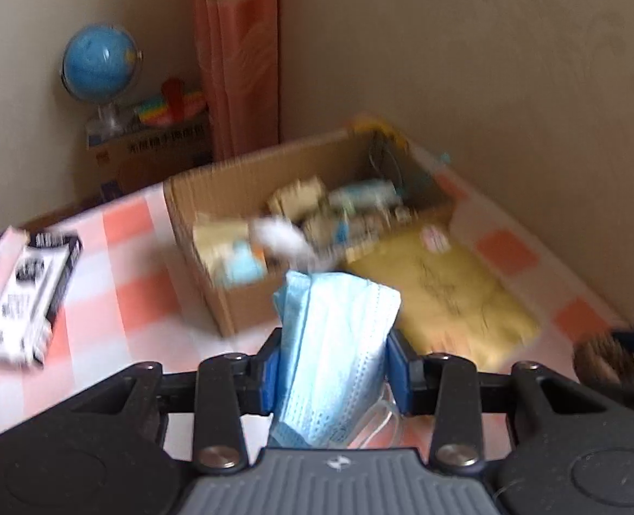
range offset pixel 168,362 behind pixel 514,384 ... 21cm
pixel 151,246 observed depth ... 38cm
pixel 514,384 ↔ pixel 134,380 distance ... 9cm
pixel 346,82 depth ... 63cm
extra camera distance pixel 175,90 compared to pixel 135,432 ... 97cm
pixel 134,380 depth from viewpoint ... 9cm
